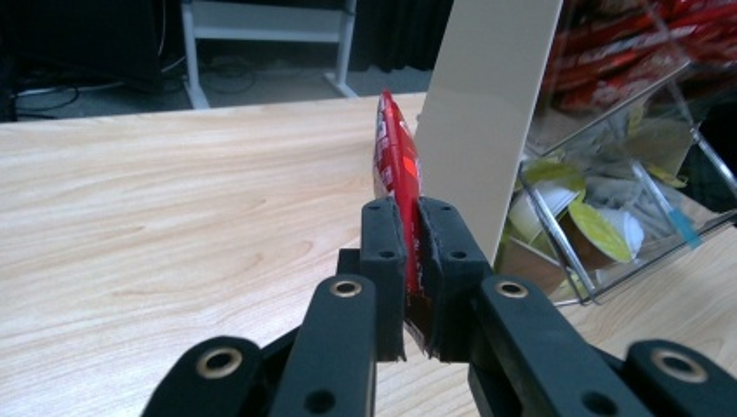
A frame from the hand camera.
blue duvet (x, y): no blue duvet in view
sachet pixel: <397, 157>
